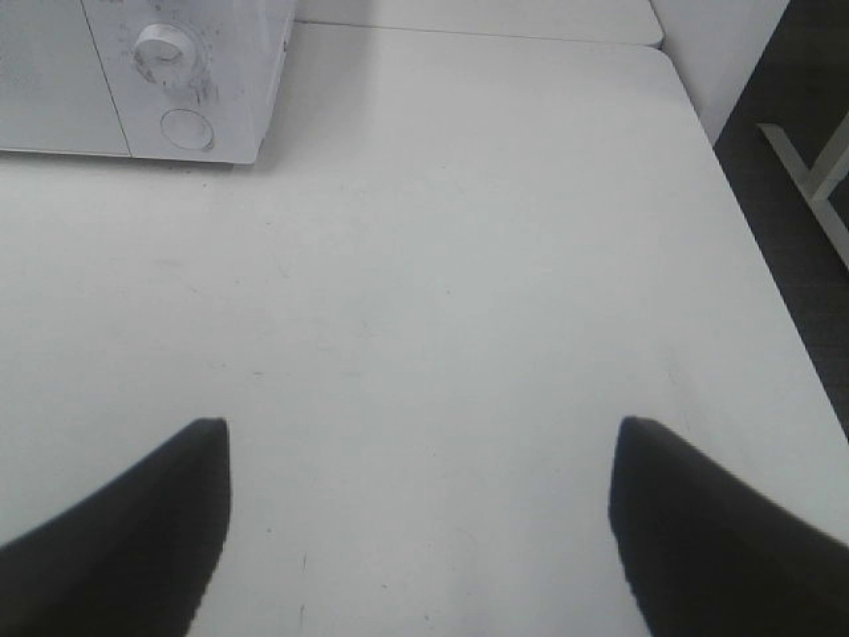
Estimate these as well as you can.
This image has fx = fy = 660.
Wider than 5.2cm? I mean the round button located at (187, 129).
nope
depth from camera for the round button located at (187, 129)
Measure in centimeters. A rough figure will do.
48
